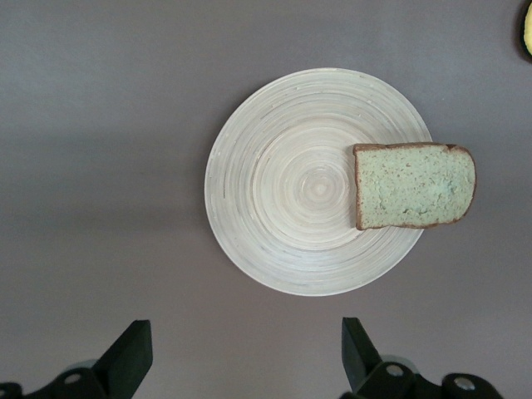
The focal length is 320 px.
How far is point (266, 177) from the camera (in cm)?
42.4
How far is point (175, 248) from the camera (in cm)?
45.7
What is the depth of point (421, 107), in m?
0.43
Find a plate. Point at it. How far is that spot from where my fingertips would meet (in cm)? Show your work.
Where the fingertips would meet: at (248, 324), depth ≈ 16.4 cm
Plate: at (283, 191), depth ≈ 43.5 cm
Ahead = object depth − fingertip depth = 43.5 − 16.4 = 27.1 cm
Right of the fingertips ≈ 3.0 cm
Down from the fingertips ≈ -7.8 cm
Distance = √(ahead² + right² + down²) = √(27.1² + 3.0² + (-7.8)²) = 28.4 cm
